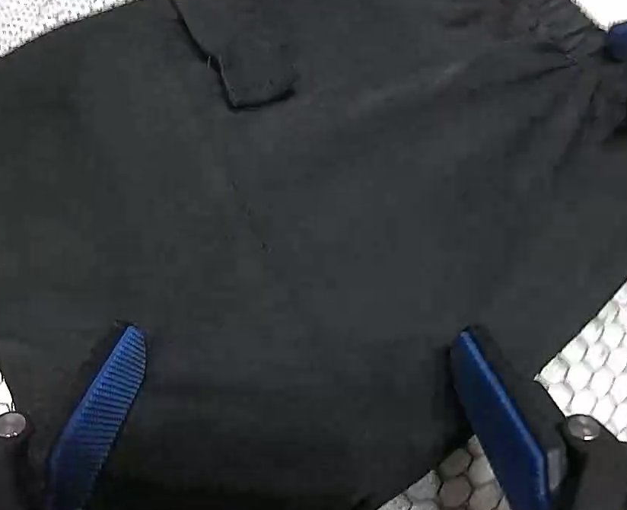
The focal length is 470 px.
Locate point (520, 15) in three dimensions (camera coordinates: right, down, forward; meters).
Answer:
(0.110, -0.123, 0.207)

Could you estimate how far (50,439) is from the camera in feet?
0.226

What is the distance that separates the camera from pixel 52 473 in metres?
0.064

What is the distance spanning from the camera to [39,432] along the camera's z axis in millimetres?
70

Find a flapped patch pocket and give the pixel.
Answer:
(246, 47)

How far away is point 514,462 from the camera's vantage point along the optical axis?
77 mm

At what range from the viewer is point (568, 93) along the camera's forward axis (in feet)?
0.606

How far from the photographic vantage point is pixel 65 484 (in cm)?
6.7

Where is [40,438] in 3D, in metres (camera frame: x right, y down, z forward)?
(-0.048, 0.033, 0.069)

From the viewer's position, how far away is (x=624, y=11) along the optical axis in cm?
30.4

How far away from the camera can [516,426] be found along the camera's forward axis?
0.079 m
